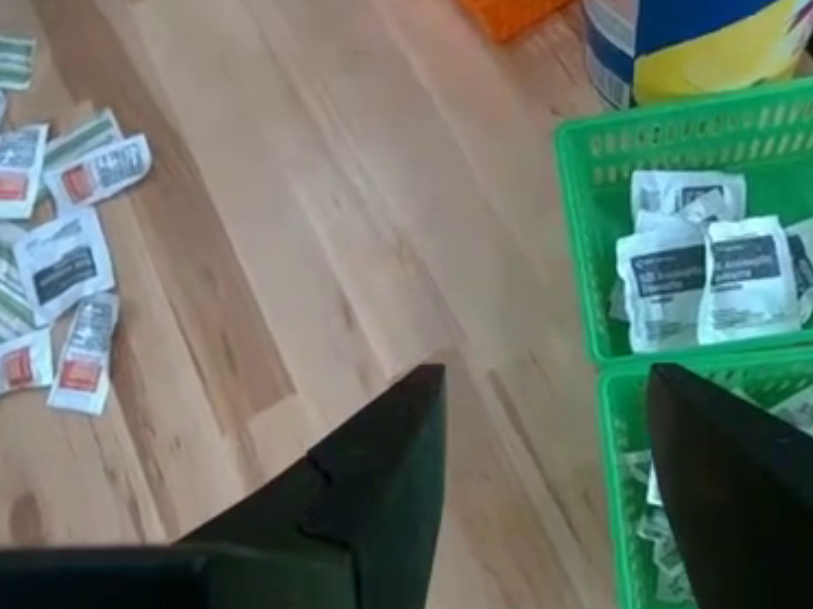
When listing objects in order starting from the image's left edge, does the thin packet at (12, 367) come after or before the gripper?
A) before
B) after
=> A) before
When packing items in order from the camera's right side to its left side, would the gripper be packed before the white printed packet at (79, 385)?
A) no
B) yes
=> B) yes
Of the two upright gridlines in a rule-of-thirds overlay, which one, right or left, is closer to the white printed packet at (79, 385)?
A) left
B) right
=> A) left
